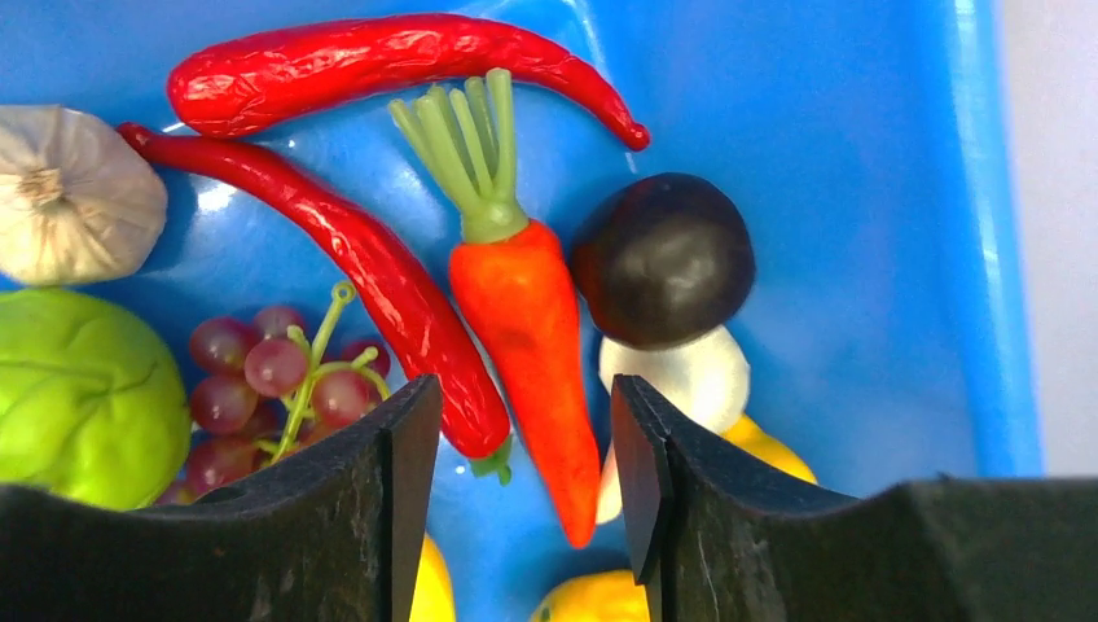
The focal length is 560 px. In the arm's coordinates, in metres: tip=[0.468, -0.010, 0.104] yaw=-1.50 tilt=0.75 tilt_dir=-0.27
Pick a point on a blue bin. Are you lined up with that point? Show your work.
Blue bin: pixel (821, 100)
Spot straight below the gripper: (488, 343)
Error right in the image ≈ 0.080 m
Error up in the image ≈ 0.074 m
Image right, in the arm's axes = (cos(yaw), sin(yaw)) = (cos(-1.50), sin(-1.50)) = (0.071, -0.997)
Image up, in the arm's axes = (-sin(yaw), cos(yaw)) = (0.997, 0.071)
Move = error right × image right + error up × image up = 0.080 × (0.071, -0.997) + 0.074 × (0.997, 0.071) = (0.079, -0.075) m
Target = tip + move = (0.468, -0.010) + (0.079, -0.075) = (0.547, -0.085) m
Length of the move = √(0.079² + (-0.075)²) = 0.109 m
Lined up (within 0.02 m)? 0.109 ≥ 0.02, so no
